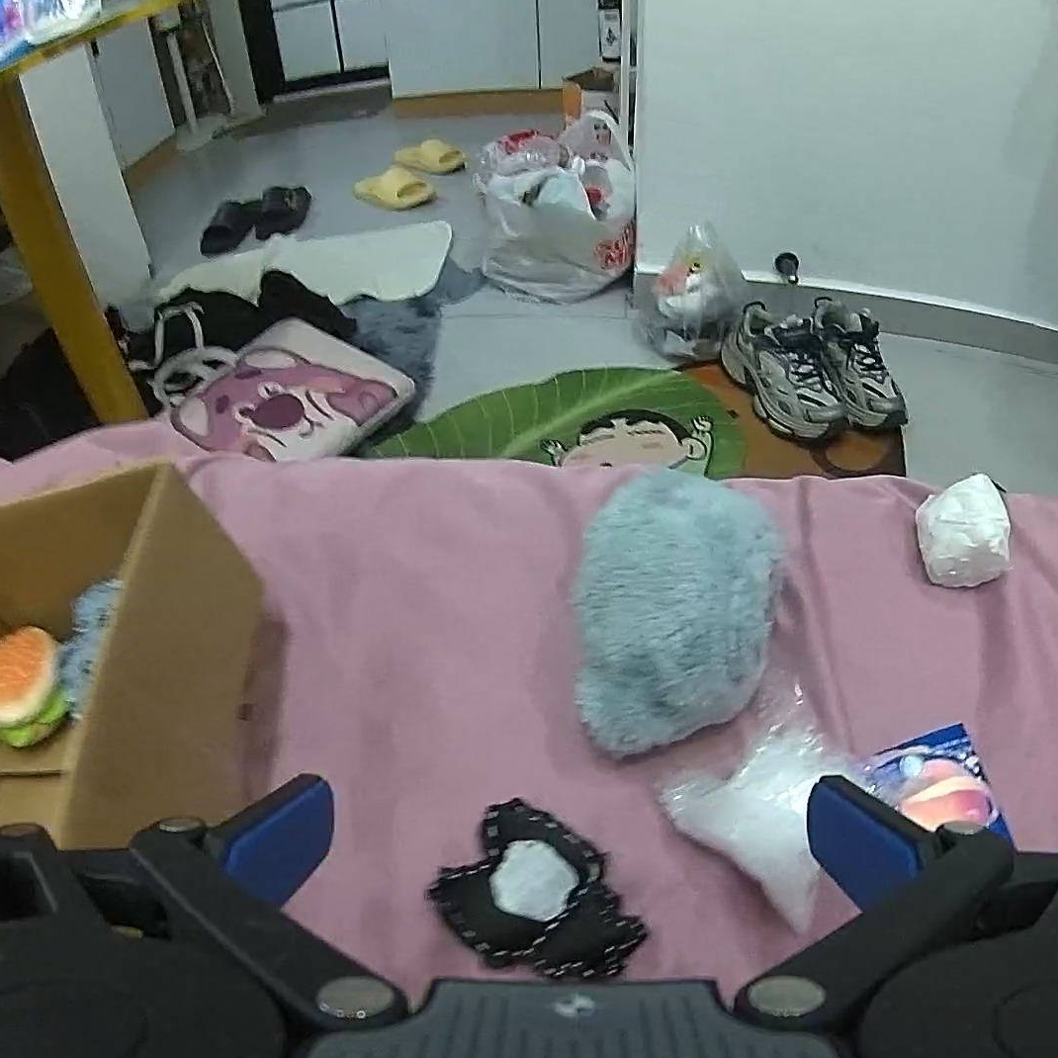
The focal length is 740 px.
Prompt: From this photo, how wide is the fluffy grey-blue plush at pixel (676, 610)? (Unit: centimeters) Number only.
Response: 7.0

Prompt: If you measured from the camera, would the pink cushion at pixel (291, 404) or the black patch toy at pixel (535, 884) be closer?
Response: black patch toy

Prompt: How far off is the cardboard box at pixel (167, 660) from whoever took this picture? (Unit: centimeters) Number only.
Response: 21.2

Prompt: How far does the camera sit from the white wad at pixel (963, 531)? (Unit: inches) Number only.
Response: 11.4

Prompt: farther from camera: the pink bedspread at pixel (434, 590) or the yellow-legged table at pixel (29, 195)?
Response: yellow-legged table

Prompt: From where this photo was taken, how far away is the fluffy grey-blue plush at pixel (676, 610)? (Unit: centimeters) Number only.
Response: 23.4

